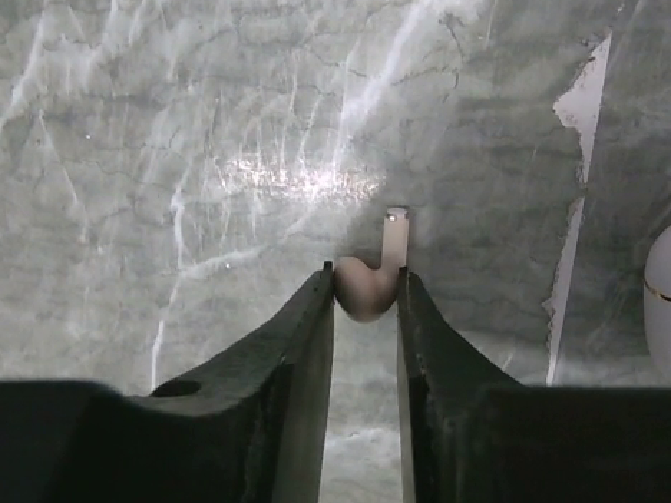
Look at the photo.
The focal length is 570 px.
Query: what is distance of the spot at pixel <479, 10> to the camera
In metres, please. Roughly is fine.
Result: approximately 0.12 m
Query: how far is it the spot at pixel <33, 317> to the spot at pixel <577, 301>
In metres, please. Roughly is fine.
Result: approximately 0.18 m
Query: What's the camera depth reading for the spot at pixel <33, 317> (metres)? Roughly is fine.
Result: approximately 0.21 m
Query: Tell me how far into the scene the spot at pixel <319, 240> sits, measured from the camera. In metres, please. Roughly is fine.
Result: approximately 0.16 m
Query: The spot at pixel <326, 338> — depth (metres)? Roughly is fine.
Result: approximately 0.12 m
